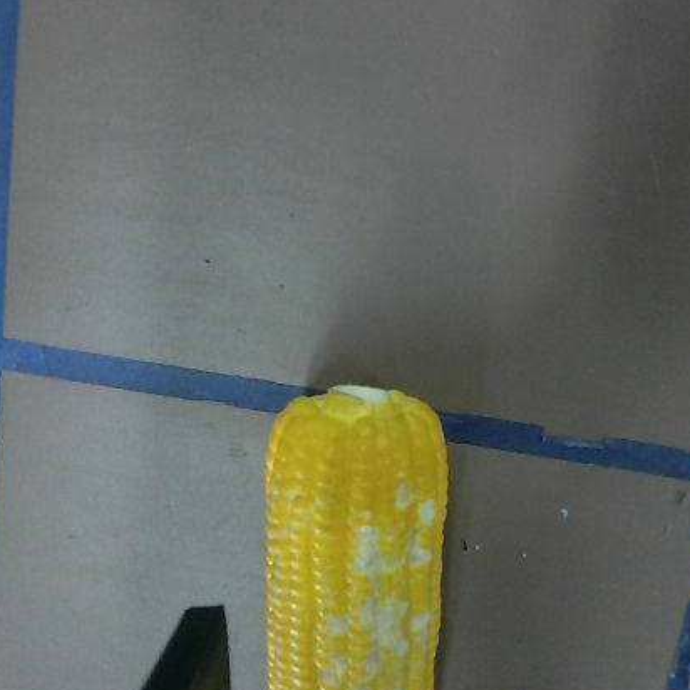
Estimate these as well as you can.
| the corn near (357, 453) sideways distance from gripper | 2.3 centimeters to the left. |
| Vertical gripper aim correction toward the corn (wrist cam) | Up. |
